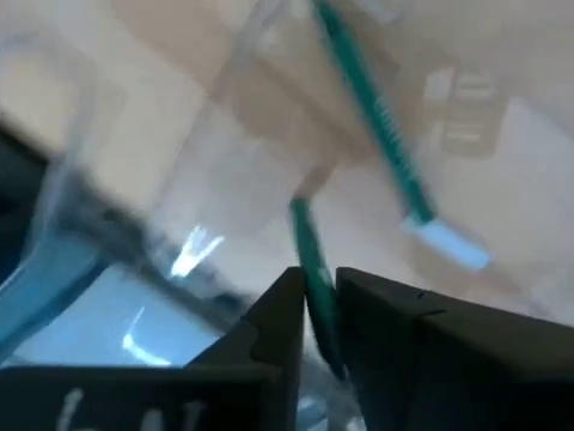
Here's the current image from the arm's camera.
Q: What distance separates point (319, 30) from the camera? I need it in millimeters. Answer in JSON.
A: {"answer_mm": 131}
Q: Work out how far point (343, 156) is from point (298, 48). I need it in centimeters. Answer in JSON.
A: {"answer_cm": 4.3}
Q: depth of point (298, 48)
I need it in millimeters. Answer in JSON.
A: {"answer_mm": 135}
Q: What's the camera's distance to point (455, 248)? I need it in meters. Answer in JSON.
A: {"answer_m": 0.163}
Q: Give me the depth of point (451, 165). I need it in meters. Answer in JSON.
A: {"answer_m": 0.146}
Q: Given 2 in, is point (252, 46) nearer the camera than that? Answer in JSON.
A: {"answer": false}
